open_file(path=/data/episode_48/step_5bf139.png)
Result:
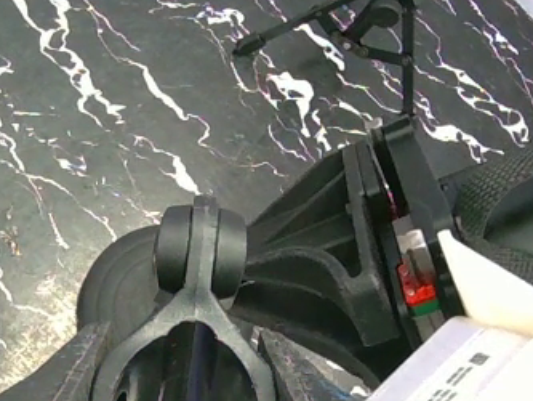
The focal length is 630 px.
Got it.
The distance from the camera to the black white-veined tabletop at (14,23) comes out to 0.449 m.
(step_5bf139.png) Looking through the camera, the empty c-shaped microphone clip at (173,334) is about 0.120 m away.
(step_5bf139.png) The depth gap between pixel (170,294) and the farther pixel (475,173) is 0.072 m.
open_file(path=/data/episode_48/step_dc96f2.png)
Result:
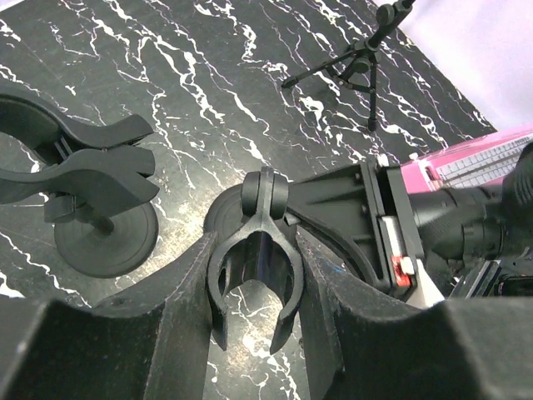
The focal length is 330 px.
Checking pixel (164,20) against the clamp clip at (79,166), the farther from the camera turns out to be pixel (164,20).
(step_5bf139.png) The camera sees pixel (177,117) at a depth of 0.472 m.
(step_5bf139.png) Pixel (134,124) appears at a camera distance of 0.458 m.
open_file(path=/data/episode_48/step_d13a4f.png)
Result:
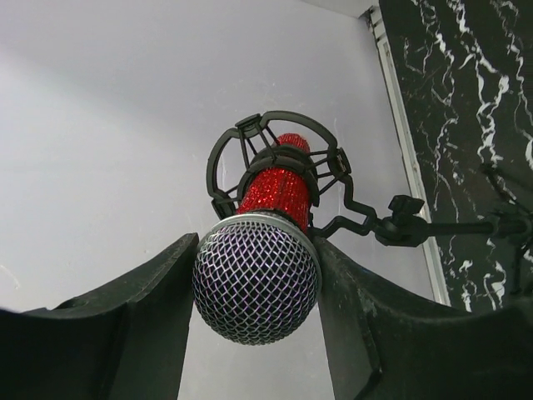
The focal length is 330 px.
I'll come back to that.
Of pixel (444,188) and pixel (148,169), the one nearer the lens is pixel (148,169).
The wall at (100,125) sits 0.351 m from the camera.
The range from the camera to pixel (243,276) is 0.110 m.
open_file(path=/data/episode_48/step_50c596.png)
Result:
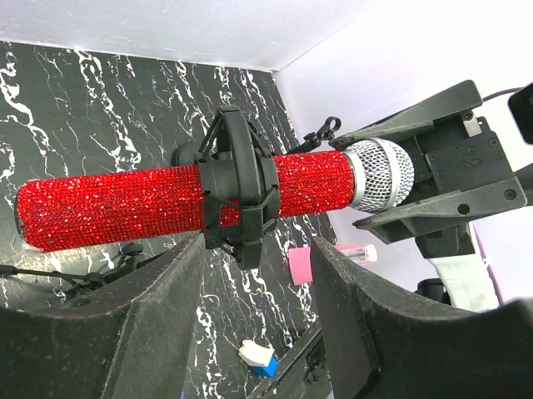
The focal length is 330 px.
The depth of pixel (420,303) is 0.073 m.
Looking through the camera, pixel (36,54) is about 0.505 m away.
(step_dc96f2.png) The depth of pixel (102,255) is 0.356 m.
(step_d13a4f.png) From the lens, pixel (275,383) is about 0.392 m away.
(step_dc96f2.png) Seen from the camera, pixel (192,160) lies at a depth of 0.427 m.
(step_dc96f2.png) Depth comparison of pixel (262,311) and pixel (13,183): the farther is pixel (262,311).
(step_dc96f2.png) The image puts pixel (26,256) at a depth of 0.351 m.
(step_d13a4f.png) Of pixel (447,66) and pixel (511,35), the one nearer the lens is pixel (511,35).
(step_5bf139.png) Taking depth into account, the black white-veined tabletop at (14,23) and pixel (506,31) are 0.446 m apart.
